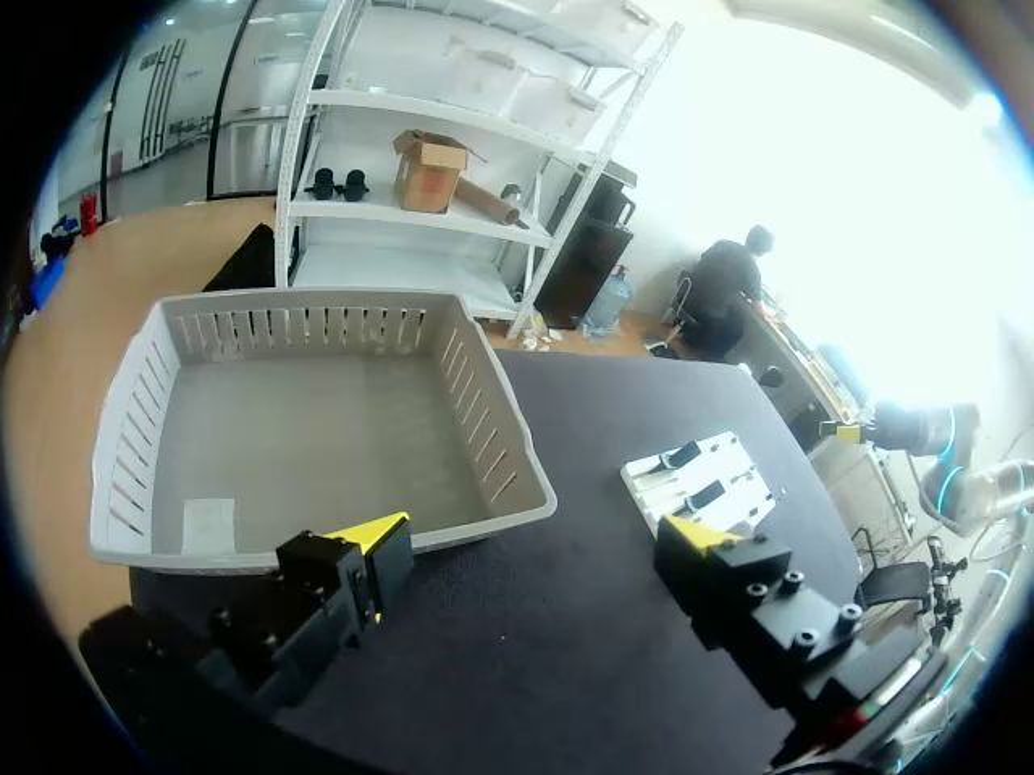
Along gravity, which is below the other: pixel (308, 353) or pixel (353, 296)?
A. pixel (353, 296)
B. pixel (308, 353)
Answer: B. pixel (308, 353)
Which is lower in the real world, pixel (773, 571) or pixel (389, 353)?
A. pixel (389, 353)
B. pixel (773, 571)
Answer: A. pixel (389, 353)
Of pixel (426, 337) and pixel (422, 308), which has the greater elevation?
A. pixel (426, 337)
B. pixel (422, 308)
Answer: B. pixel (422, 308)
